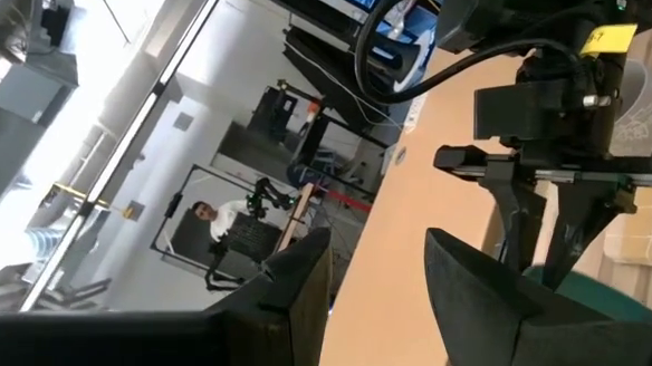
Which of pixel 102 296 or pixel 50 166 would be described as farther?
pixel 102 296

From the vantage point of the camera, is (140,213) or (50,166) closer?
(50,166)

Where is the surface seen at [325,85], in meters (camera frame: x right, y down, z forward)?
(-0.002, -0.913, 3.392)

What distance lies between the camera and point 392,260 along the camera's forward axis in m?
1.009

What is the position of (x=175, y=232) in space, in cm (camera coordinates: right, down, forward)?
(-147.1, 48.9, 359.9)

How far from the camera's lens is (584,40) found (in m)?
0.227

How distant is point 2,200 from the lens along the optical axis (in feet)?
7.786

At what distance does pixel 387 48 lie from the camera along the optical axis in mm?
2099

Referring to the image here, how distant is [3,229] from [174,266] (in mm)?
1935

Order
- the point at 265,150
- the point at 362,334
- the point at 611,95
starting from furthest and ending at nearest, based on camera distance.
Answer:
the point at 265,150, the point at 362,334, the point at 611,95

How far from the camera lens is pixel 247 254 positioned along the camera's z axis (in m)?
3.075

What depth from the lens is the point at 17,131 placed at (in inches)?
93.58

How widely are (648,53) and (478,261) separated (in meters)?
0.623

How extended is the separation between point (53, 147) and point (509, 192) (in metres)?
3.444

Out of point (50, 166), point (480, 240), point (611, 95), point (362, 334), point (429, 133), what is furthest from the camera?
point (50, 166)

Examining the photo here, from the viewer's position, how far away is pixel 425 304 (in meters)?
0.748

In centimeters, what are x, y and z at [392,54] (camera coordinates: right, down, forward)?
(39.2, -75.8, 211.2)

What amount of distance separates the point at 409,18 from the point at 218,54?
2.510 m

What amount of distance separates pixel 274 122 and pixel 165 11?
1.650 m

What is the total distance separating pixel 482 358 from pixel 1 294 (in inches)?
182.98

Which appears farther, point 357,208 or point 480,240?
point 357,208

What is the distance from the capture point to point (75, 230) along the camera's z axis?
10.655ft

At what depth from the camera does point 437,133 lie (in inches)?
44.27
